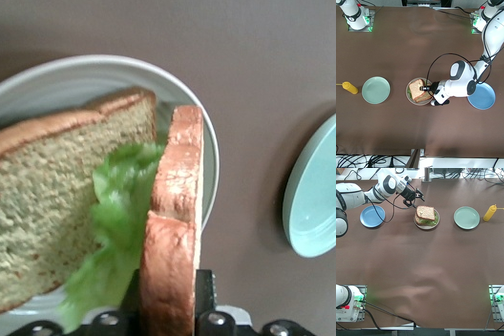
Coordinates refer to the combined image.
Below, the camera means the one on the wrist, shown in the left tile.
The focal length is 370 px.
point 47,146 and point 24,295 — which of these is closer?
point 47,146

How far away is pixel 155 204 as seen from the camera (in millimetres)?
141

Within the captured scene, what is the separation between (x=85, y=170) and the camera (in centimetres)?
21.7

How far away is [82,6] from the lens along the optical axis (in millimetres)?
208

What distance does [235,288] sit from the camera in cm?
42.7

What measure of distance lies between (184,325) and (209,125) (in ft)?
0.537

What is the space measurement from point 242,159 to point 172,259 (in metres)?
0.228

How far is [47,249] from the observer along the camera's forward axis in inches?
8.79

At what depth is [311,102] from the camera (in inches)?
14.46

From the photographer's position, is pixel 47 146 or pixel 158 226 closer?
pixel 158 226

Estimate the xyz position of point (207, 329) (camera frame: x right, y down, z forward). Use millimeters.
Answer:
(12, 49, 114)

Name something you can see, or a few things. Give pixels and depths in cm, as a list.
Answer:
- beige plate (40, 80): 19.4 cm
- green lettuce leaf (112, 223): 21.5 cm

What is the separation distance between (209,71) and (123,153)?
0.327ft

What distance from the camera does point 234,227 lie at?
0.377 metres

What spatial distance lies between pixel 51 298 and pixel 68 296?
0.032 metres

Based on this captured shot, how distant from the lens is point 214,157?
278mm

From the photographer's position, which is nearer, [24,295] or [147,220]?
[147,220]

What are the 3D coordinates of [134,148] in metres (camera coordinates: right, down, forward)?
(-0.021, -0.012, 0.232)
